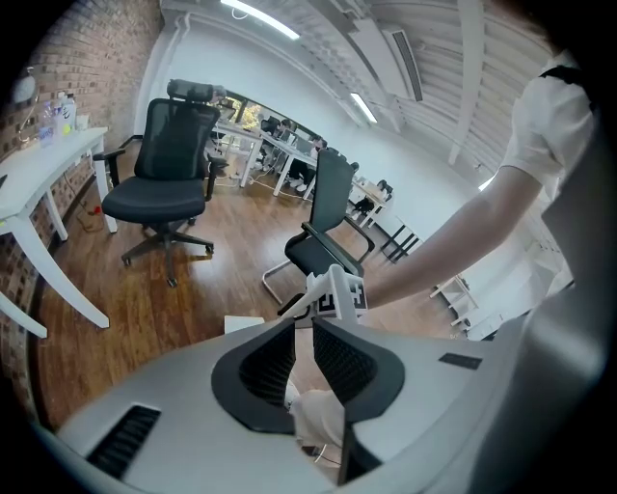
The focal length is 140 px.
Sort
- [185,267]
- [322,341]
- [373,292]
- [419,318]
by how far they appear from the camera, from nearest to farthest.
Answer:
1. [322,341]
2. [373,292]
3. [185,267]
4. [419,318]

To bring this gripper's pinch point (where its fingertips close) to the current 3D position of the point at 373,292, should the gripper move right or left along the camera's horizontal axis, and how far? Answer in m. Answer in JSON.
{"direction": "right", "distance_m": 0.134}

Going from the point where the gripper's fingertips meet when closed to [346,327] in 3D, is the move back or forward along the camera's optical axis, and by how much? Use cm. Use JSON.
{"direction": "back", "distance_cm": 2.5}

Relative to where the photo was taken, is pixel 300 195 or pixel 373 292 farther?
pixel 300 195

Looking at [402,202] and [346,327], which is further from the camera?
[402,202]

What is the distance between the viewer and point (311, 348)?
871 millimetres

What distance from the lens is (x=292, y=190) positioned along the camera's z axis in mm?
2891

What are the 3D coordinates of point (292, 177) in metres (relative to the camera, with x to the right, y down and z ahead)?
(-0.238, -1.496, 3.151)

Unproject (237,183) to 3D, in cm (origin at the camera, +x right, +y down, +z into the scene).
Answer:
(-99.3, -89.1, 201.5)

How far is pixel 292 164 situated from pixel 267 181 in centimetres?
82.9

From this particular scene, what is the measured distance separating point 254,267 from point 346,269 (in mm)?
802

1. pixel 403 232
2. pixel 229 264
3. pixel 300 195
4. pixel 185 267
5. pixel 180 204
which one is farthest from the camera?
pixel 403 232

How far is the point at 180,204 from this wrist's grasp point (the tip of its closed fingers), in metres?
0.72

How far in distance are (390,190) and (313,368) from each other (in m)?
4.28

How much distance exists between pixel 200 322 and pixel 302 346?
25.99 inches

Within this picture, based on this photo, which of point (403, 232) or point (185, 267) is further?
point (403, 232)

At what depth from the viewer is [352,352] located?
6.3 cm

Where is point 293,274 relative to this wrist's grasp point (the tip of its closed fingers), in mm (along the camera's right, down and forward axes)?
(-95, 240, 1191)

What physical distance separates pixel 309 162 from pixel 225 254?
193.5 centimetres

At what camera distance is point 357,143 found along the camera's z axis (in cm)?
408.7

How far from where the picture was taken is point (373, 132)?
369.7 centimetres

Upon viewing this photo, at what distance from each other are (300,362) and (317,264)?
25.40 inches

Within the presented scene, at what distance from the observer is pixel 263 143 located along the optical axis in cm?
264.7

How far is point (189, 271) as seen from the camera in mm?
834

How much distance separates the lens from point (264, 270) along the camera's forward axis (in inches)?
46.31

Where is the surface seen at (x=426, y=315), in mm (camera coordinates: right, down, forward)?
(2179, 1302, 1940)

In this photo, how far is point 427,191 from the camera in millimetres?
3023
